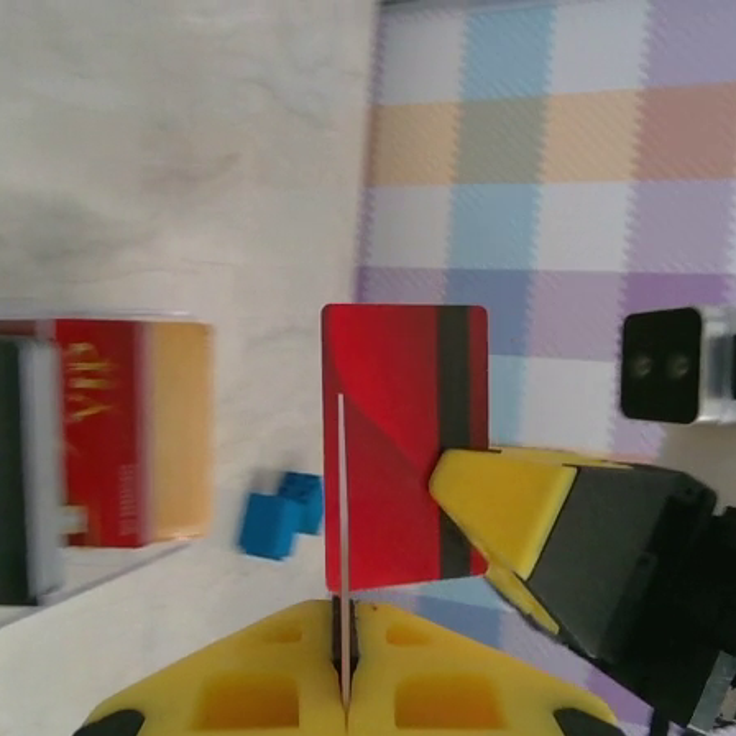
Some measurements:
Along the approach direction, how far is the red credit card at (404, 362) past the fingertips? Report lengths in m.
Approx. 0.110m

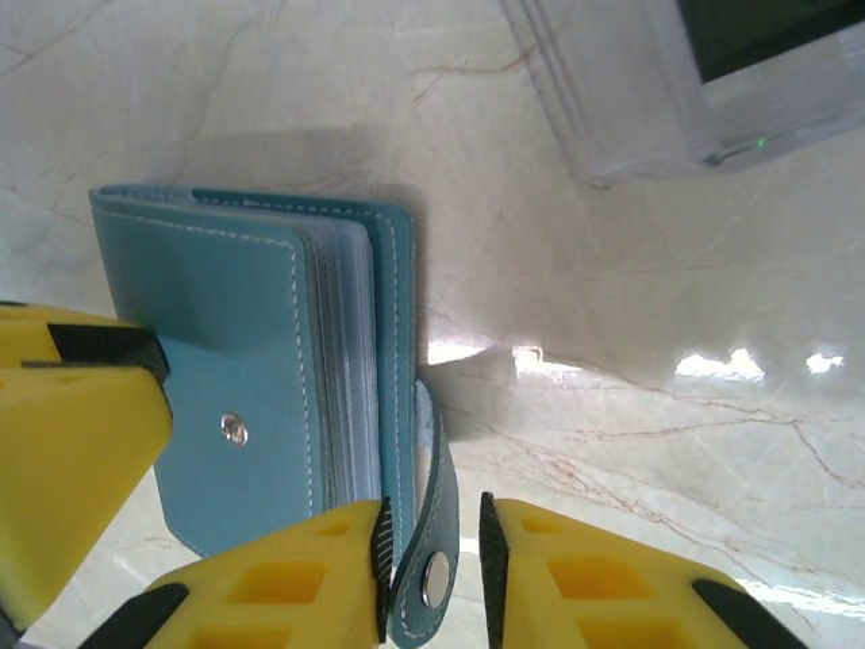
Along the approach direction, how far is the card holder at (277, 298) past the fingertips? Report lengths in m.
Approx. 0.029m

